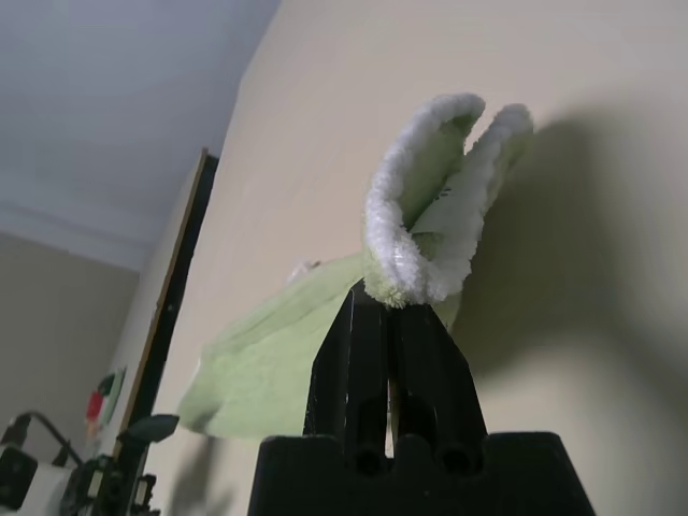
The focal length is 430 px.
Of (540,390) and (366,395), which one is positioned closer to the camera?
(366,395)

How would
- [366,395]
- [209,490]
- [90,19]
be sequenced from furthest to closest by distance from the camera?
[90,19]
[209,490]
[366,395]

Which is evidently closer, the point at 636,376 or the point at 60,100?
the point at 636,376

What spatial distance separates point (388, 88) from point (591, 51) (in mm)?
185

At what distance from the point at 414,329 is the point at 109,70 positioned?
146.7cm

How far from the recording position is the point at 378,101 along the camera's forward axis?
0.349 meters

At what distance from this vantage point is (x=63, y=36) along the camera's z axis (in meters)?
1.156

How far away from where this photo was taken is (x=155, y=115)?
1398 millimetres

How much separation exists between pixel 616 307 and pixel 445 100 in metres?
0.086

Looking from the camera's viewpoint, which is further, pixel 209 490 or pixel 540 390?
pixel 209 490

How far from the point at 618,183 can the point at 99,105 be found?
156.3cm

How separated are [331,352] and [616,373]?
0.093m

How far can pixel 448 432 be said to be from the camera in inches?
2.79

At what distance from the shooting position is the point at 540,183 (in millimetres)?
176

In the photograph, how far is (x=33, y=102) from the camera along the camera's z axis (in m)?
1.338

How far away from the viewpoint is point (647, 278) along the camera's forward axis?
0.129m

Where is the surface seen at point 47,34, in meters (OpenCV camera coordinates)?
(-0.798, -0.616, 1.151)

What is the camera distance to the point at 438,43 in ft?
0.965

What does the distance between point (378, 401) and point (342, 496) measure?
24mm

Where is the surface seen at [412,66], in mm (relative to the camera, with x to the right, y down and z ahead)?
(55, -145, 317)

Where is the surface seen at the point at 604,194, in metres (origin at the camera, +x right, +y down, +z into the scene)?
(0.095, -0.023, 0.150)

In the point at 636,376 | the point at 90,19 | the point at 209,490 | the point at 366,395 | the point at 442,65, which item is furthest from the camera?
the point at 90,19

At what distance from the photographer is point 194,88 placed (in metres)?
1.314
